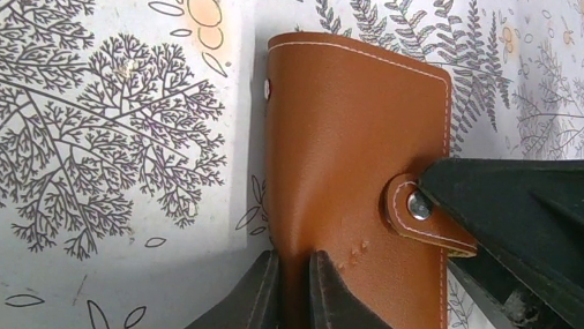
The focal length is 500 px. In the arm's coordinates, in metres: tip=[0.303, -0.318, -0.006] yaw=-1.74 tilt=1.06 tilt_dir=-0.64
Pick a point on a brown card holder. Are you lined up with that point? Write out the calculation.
Brown card holder: pixel (360, 99)
Going straight down, the gripper lands at: (276, 258)
Error right in the image ≈ 0.021 m
Error up in the image ≈ 0.049 m
Image right, in the arm's axes = (cos(yaw), sin(yaw)) = (cos(-1.74), sin(-1.74)) = (-0.168, -0.986)
Image up, in the arm's axes = (-sin(yaw), cos(yaw)) = (0.986, -0.168)
Move = error right · image right + error up · image up = 0.021 · (-0.168, -0.986) + 0.049 · (0.986, -0.168) = (0.045, -0.029) m
Target = tip + move = (0.303, -0.318) + (0.045, -0.029) = (0.348, -0.347) m
Distance to move = √(0.045² + (-0.029)²) = 0.054 m
Lined up (within 0.02 m)? 0.054 ≥ 0.02, so no
